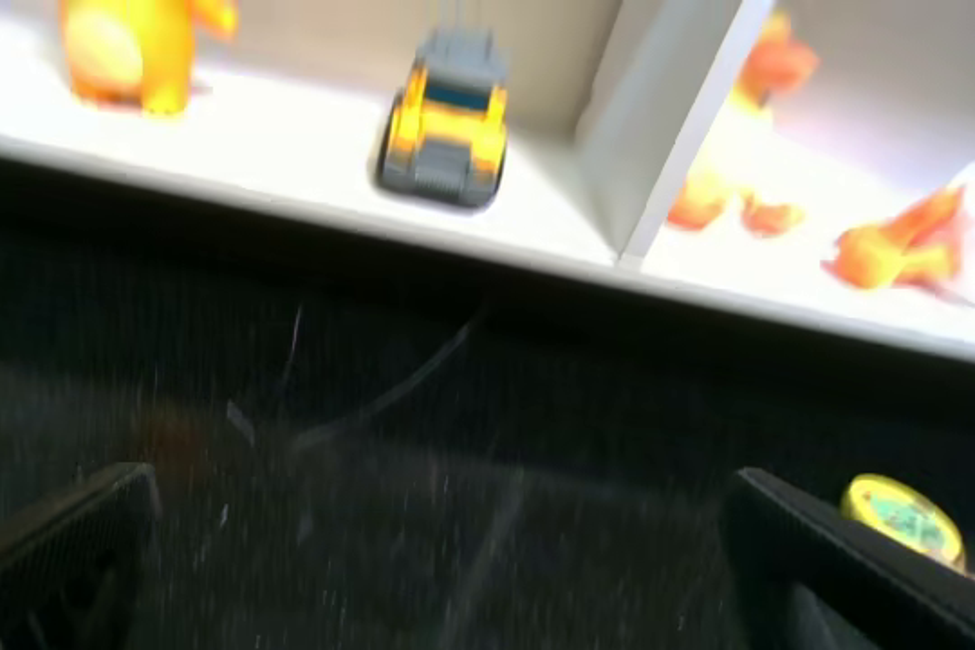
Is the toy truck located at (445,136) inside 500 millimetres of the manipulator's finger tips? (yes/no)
yes
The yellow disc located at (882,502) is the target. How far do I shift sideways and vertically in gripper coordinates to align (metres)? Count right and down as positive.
0.25, 0.15
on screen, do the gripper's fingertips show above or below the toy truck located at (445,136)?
below
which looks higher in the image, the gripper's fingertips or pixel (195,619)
the gripper's fingertips
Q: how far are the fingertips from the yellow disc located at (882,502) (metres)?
0.35
